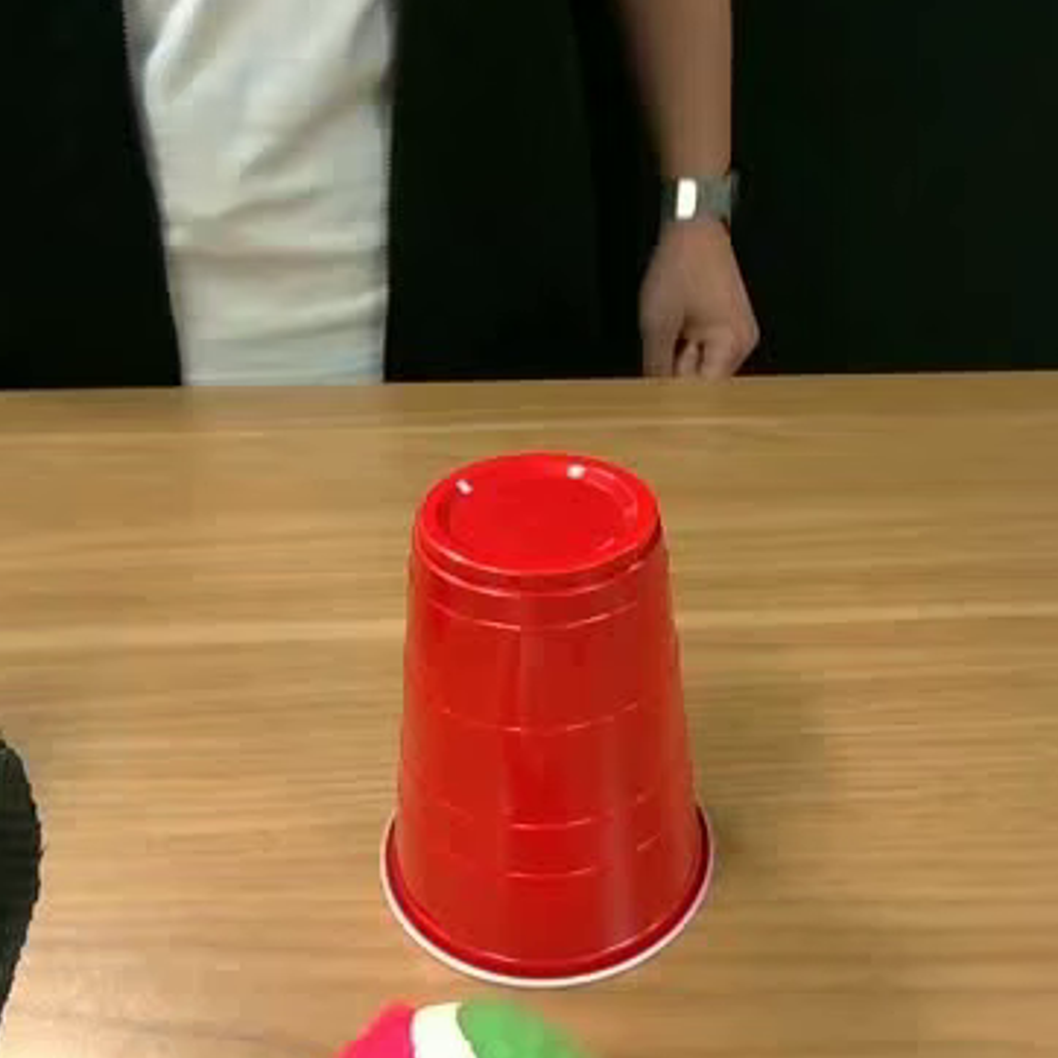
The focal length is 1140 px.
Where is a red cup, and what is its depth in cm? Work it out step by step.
Position in the image: (547, 854)
Edges: (547, 454), (547, 983)
Apparent size = 983 - 454 = 529 px
Physical size ≈ 13.4 cm
Distance = focal length × physical size / apparent size = 1140 × 13.4 / 529 = 28.9 cm
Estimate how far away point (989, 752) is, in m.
0.366
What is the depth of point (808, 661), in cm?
41.1
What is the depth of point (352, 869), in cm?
32.6
